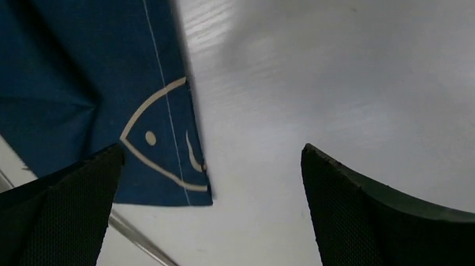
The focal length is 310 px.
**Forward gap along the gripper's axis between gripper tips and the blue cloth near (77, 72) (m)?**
0.093 m

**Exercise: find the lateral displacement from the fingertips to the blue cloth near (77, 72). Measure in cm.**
10.7 cm left

